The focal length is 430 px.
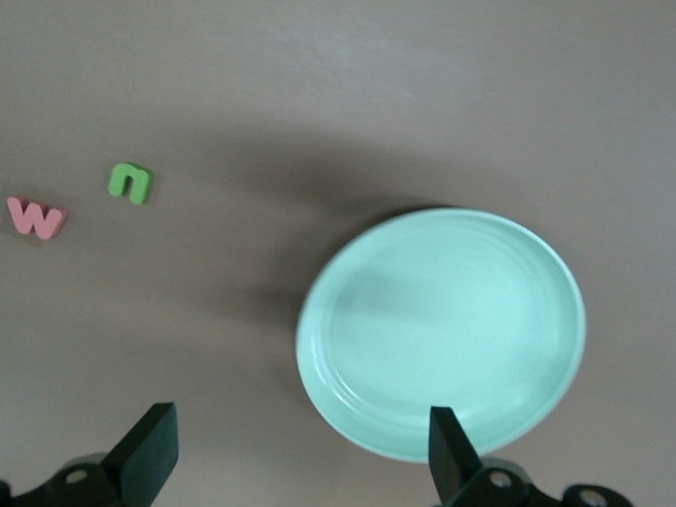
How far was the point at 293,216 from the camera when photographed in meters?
0.296

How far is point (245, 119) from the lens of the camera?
0.907 feet

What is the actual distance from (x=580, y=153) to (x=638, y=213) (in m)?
0.062

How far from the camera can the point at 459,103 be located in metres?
0.272

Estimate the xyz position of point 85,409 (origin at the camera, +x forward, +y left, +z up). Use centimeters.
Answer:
(34.8, 20.8, -12.9)

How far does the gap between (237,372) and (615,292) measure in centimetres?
29.0

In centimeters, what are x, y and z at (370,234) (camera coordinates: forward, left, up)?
(27.5, -2.1, 1.2)

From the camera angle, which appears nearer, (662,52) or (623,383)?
(662,52)

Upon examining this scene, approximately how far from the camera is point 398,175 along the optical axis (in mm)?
287

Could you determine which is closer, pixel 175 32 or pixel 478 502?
pixel 478 502

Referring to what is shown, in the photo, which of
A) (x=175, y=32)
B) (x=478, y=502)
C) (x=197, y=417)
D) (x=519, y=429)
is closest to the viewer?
(x=478, y=502)

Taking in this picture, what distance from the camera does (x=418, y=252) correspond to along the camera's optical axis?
299mm

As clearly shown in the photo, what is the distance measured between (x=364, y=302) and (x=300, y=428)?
0.127 m

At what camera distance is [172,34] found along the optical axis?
26.1cm

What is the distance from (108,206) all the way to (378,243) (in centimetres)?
18.9

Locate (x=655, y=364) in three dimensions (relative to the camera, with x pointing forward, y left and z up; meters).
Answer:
(0.329, -0.246, -0.086)

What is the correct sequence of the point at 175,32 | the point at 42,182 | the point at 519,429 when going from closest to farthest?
the point at 175,32, the point at 42,182, the point at 519,429

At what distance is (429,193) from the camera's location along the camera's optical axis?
0.290 meters

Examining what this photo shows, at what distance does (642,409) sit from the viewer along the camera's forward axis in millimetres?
342

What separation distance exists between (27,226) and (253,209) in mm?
157

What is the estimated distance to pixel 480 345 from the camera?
32.3 cm

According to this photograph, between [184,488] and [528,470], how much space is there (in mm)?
300
